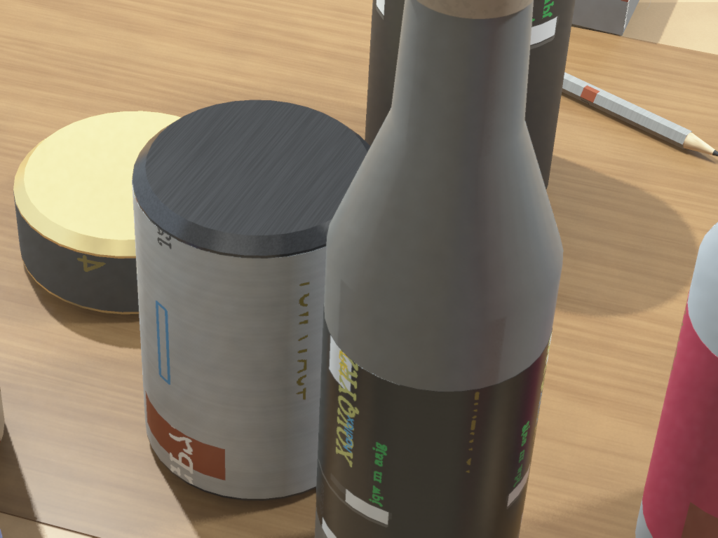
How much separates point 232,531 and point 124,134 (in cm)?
17.2

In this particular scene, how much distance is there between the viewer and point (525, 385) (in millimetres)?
432

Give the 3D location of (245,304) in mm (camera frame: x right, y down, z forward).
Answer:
(-32, 10, 482)

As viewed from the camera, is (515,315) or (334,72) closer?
(515,315)

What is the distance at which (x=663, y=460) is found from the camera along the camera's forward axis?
501 millimetres

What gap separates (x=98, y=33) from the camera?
0.745 m

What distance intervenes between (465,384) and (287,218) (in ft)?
0.282

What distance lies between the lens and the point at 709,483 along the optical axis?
0.483 m

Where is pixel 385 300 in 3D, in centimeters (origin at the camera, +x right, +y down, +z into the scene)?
(0.6, 0.8, 40.7)

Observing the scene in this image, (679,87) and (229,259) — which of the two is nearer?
(229,259)

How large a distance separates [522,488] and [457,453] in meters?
0.040

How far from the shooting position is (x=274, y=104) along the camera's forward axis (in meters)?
0.519

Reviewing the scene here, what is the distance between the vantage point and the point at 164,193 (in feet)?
1.585

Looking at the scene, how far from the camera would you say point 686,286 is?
0.632 meters

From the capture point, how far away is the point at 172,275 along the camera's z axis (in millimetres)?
486

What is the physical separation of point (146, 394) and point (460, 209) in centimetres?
18.0

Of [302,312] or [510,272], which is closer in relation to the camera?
[510,272]
